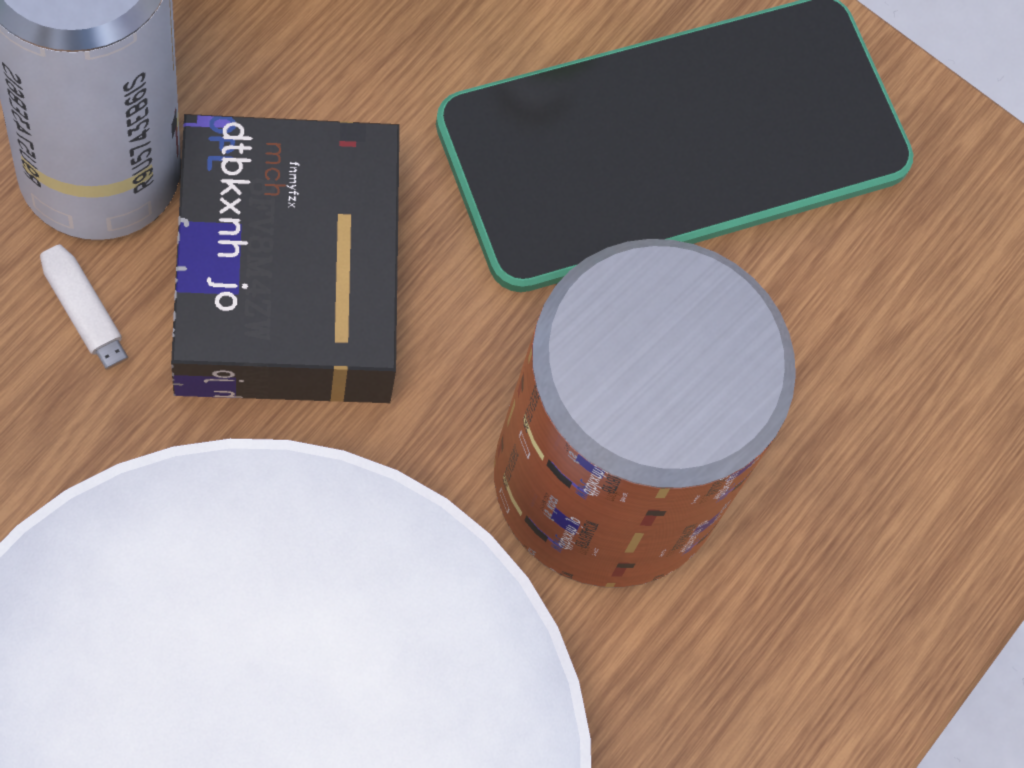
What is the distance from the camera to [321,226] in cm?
71.2

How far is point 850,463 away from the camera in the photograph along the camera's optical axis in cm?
73.7

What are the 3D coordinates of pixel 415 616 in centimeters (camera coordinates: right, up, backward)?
(-2.9, -7.1, -68.5)

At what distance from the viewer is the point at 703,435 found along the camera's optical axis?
616 millimetres

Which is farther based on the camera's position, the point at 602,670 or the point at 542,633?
the point at 602,670

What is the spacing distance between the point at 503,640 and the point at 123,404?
14.6 centimetres

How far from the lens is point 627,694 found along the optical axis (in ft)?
2.300

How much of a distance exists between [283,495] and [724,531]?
0.474 ft

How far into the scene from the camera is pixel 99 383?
71.7 centimetres

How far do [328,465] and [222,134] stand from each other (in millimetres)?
121

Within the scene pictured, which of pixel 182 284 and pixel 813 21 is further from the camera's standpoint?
pixel 813 21

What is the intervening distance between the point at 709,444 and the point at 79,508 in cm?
18.6

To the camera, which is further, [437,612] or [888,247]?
[888,247]

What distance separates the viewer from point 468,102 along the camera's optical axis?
0.758m

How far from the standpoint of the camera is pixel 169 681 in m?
0.682

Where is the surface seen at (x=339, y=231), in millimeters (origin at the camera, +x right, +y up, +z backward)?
(-54, 48, -712)

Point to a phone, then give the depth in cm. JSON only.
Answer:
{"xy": [672, 140], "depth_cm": 76.2}

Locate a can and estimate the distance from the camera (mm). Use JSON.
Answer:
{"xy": [641, 410], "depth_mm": 616}

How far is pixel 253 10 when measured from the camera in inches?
30.34
